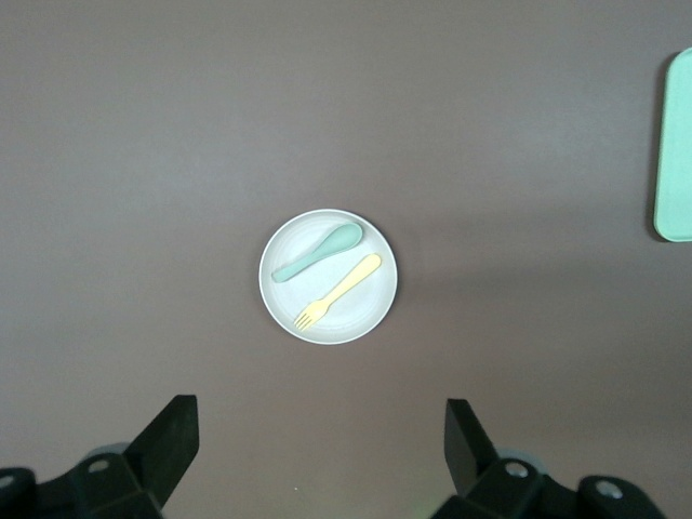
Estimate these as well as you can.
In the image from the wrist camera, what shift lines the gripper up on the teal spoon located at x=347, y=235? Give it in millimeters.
7 millimetres to the right, then 65 millimetres up
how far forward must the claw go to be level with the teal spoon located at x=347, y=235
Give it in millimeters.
442 millimetres
